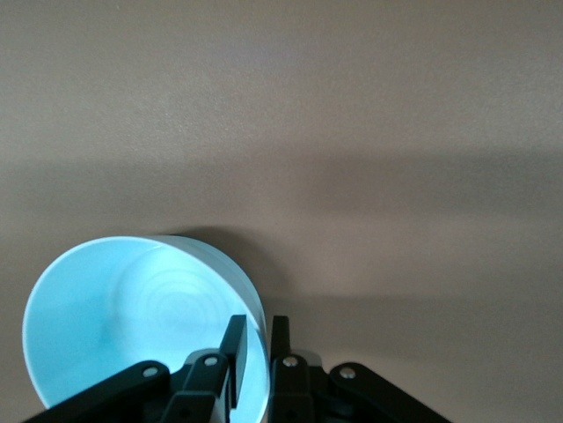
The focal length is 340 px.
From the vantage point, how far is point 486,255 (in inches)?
6.64

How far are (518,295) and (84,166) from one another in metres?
0.240

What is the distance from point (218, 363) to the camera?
117 mm

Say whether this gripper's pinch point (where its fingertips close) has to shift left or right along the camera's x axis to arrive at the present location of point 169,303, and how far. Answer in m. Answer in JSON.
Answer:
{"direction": "left", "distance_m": 0.051}

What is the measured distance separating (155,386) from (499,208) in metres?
0.166

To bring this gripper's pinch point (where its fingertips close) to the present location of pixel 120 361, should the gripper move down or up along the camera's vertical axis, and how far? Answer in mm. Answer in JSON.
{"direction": "down", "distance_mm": 20}

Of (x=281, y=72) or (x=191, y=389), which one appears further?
(x=281, y=72)

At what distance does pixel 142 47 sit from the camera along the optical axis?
172 mm

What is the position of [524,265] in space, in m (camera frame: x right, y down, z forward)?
(0.119, 0.026, 0.167)

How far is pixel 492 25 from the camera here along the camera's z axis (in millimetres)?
150

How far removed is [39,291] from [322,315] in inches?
5.27

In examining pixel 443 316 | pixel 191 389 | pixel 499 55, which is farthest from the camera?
pixel 443 316

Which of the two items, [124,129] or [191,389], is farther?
[124,129]

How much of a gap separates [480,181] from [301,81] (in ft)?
0.325

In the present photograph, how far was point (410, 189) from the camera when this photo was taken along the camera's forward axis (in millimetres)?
168

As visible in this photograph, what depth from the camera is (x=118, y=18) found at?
171 millimetres

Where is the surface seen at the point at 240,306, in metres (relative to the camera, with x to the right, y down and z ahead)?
(-0.023, 0.049, 0.179)

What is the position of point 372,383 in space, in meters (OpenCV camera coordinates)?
(0.027, 0.053, 0.104)

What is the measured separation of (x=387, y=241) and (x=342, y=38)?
101 millimetres

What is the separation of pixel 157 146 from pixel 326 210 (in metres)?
0.096

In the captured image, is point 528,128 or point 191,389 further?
point 528,128

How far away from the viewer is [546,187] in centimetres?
15.9

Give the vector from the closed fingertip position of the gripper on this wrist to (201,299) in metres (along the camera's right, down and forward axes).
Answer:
(-0.033, -0.014, 0.017)

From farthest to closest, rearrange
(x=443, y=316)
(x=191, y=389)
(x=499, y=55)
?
1. (x=443, y=316)
2. (x=499, y=55)
3. (x=191, y=389)

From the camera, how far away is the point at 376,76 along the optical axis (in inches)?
6.31

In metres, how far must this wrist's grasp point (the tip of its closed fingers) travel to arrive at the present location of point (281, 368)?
0.052

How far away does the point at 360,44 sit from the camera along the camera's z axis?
159mm
